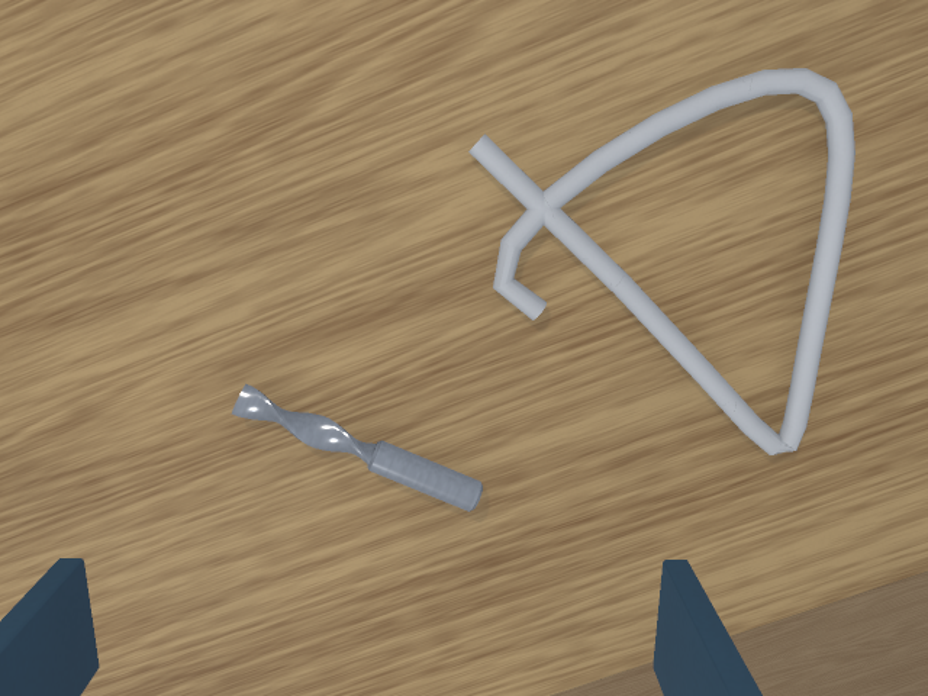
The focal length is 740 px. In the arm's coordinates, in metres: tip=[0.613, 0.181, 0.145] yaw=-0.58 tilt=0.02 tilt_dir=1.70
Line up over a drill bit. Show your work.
Drill bit: at (373, 454)
Where the gripper would land: (422, 367)
Gap right in the picture ≈ -0.014 m
Gap up in the picture ≈ -0.024 m
Picture right, in the arm's axes = (cos(yaw), sin(yaw)) = (cos(-0.58), sin(-0.58)) = (0.836, -0.548)
Picture up, in the arm's axes = (-sin(yaw), cos(yaw)) = (0.548, 0.836)
Move = gap right × picture right + gap up × picture up = -0.014 × (0.836, -0.548) + (-0.024) × (0.548, 0.836) = (-0.025, -0.012) m
Goal = tip + move = (0.613, 0.181) + (-0.025, -0.012) = (0.588, 0.169) m
Length of the move = √((-0.025)² + (-0.012)²) = 0.028 m
Lined up before the move (within 0.02 m)? 0.028 ≥ 0.02, so no
